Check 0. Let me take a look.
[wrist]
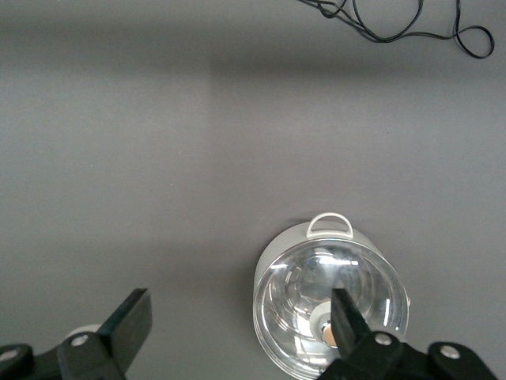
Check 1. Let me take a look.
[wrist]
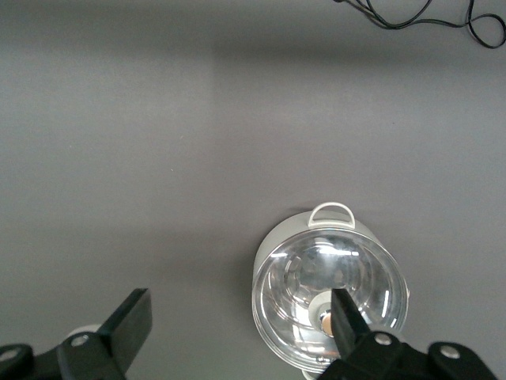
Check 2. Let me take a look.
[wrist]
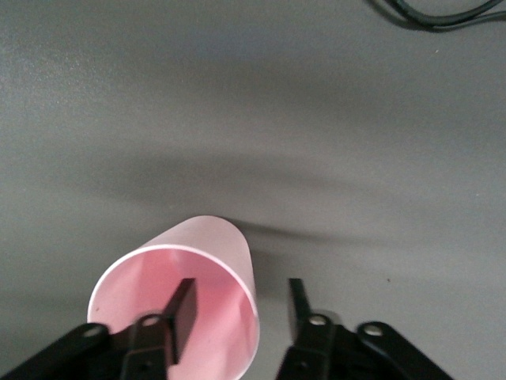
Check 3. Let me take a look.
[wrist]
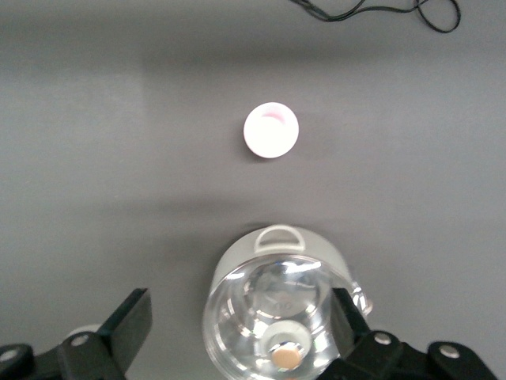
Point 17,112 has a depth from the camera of 523 millimetres.
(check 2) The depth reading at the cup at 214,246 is 137 millimetres.
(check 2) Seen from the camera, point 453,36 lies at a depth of 182 millimetres.
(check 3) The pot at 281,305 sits 575 millimetres from the camera.
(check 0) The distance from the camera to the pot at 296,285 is 592 millimetres.
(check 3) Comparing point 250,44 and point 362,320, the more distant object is point 250,44.
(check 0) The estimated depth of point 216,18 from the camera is 561 millimetres.
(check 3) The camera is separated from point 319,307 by 553 millimetres.
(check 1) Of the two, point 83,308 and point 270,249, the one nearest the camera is point 270,249.
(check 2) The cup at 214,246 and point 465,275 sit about 182 millimetres from each other.
